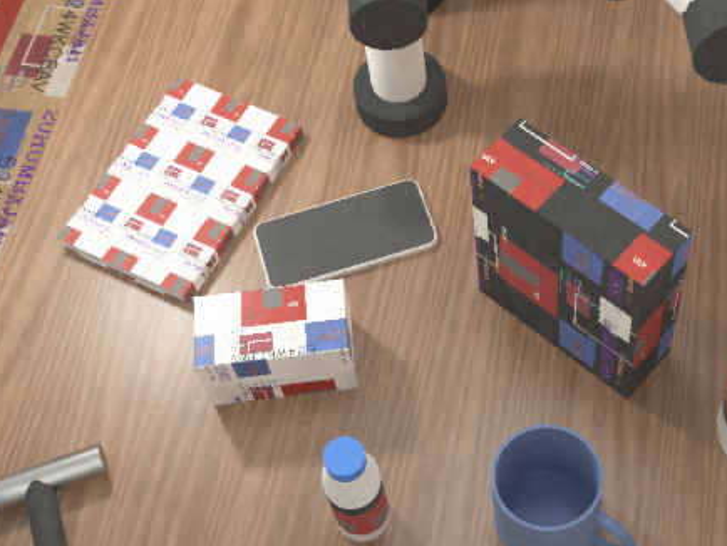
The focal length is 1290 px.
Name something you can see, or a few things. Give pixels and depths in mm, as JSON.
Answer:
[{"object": "bottle", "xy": [354, 489], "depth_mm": 945}, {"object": "phone", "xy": [345, 235], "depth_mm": 1164}, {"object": "book", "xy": [181, 190], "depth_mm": 1198}]

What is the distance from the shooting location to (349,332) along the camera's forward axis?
106.4 cm

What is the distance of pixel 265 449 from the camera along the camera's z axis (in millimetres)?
1078

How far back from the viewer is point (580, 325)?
102.5 cm

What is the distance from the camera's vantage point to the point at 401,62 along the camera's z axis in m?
1.150

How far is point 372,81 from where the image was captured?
119.6 cm

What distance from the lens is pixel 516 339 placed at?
1.102m

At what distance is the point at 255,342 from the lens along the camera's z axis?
1.046 metres

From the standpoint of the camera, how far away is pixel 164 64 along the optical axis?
129.9 cm
